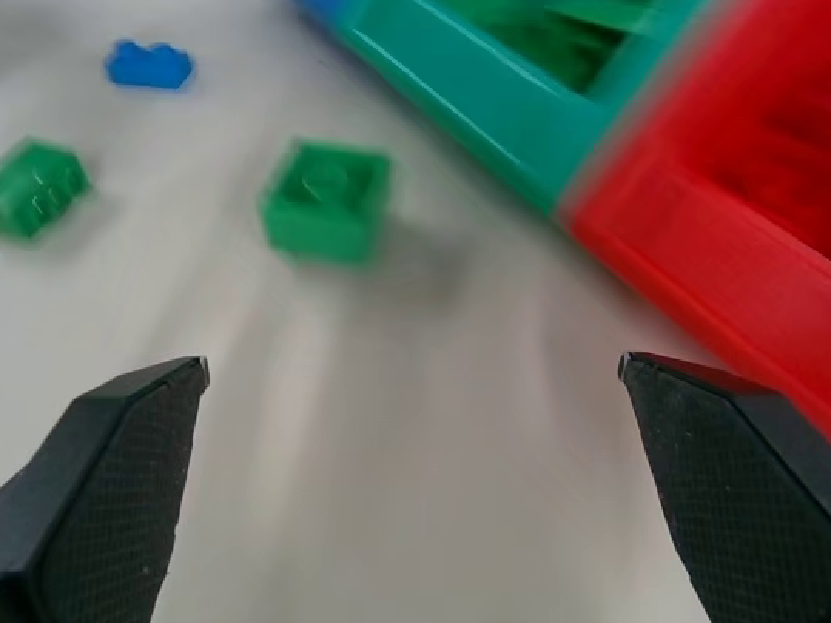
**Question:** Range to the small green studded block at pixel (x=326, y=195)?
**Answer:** 7.0 in.

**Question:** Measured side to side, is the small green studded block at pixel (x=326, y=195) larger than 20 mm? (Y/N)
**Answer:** Y.

